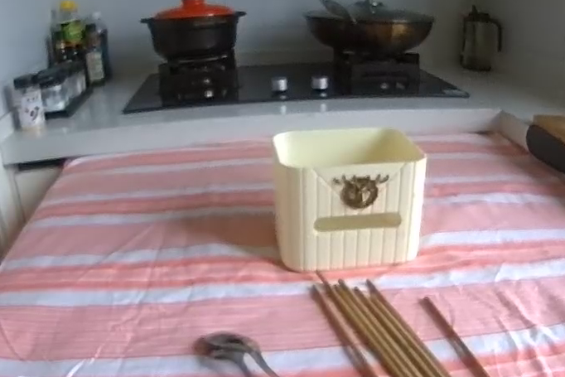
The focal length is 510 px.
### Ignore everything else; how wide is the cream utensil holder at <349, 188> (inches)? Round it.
6in.

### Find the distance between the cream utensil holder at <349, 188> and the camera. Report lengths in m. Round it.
0.52m.

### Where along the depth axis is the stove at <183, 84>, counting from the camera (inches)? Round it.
44in.

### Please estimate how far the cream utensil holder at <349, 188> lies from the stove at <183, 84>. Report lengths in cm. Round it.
73cm.

